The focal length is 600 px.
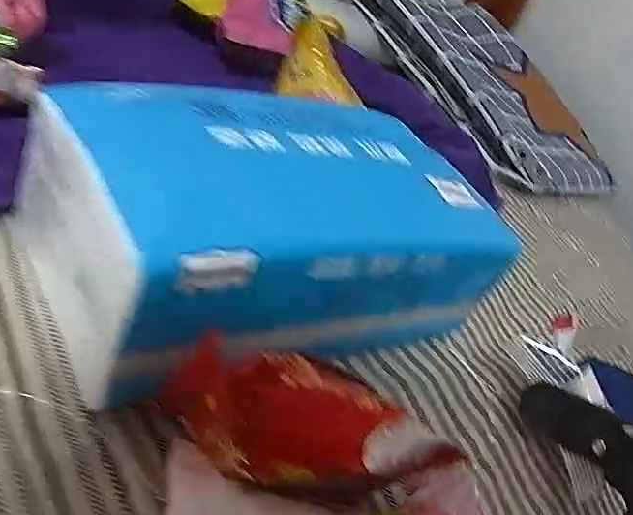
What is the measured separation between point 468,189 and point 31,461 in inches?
7.02

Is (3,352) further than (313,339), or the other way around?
(313,339)

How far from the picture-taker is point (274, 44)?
0.35m

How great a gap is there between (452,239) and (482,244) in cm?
1.7

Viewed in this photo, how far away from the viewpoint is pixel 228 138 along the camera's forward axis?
0.16 meters

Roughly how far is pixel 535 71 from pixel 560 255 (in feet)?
1.14

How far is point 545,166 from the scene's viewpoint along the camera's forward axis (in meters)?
0.46

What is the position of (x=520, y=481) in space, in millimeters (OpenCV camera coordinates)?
(81, 76, 203)

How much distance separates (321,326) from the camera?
0.18 meters

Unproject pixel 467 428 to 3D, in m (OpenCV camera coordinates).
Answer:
(0.058, 0.059, 0.210)

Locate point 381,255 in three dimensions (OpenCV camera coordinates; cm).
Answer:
(1.8, -0.1, 16.5)

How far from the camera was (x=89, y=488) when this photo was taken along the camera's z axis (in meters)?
0.13

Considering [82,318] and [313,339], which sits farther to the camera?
[313,339]

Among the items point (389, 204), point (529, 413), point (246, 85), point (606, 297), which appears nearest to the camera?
point (389, 204)

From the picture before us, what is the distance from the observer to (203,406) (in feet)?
0.42

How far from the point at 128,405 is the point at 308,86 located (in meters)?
0.19

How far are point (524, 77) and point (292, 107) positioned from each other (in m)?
0.52

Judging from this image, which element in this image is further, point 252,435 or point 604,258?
point 604,258

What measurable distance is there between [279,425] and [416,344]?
4.73 inches

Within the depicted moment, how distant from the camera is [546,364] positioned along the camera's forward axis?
0.21 meters

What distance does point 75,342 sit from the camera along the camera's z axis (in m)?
0.15

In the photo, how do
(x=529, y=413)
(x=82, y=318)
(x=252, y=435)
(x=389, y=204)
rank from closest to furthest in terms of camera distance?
(x=252, y=435), (x=82, y=318), (x=389, y=204), (x=529, y=413)

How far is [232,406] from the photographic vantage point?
0.408 feet
